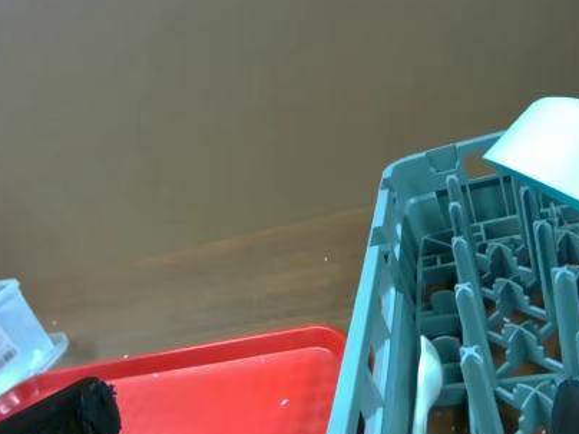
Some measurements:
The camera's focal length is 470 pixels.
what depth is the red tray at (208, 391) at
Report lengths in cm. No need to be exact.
Approximately 41 cm.
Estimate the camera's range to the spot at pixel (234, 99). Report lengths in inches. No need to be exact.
Roughly 25 in from the viewpoint.
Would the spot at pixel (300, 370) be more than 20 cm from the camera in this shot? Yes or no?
Yes.
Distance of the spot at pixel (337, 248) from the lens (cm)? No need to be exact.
It's 56 cm away.
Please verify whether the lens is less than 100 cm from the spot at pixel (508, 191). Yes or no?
Yes.
